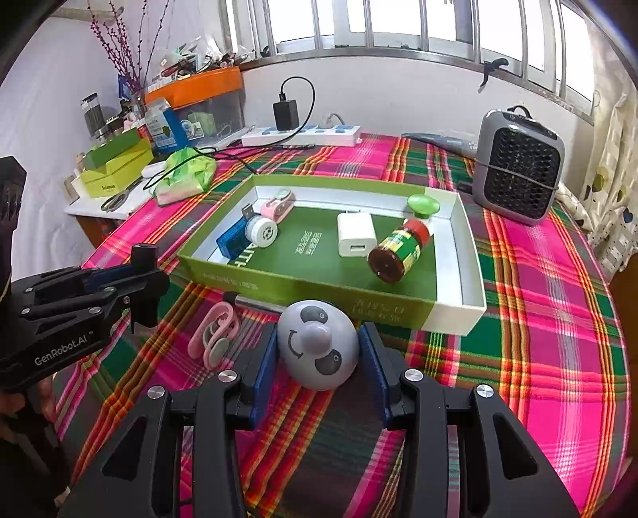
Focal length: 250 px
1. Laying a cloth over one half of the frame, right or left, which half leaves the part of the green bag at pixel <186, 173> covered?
left
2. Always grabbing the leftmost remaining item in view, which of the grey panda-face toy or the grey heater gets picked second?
the grey heater
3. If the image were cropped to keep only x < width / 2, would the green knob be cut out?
yes
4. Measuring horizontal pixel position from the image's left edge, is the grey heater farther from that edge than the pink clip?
yes
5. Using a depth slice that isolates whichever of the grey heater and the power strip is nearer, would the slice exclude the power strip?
yes
